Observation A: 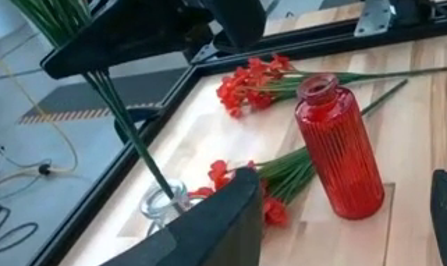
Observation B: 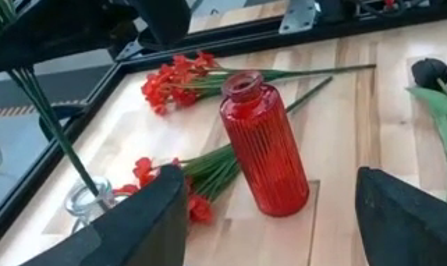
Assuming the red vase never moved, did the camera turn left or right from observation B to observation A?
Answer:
Left
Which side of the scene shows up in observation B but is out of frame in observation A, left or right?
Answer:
Right
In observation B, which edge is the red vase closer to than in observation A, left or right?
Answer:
Left
